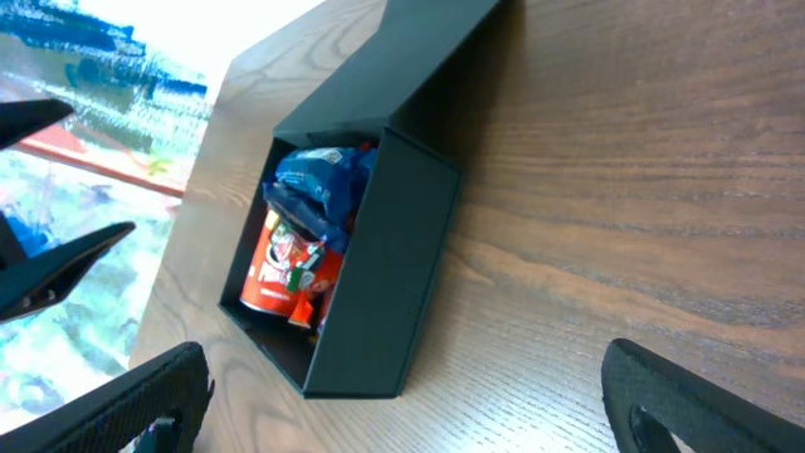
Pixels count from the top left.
> Counting pixel rows from the top of the image, which of the blue snack packet at (325, 171) or the lid at (425, 27) has the higher row index?
the blue snack packet
> Picture a shutter sliding up over the image from the bottom. Which gets covered first: the lid at (425, 27) or the blue snack packet at (325, 171)?
the blue snack packet
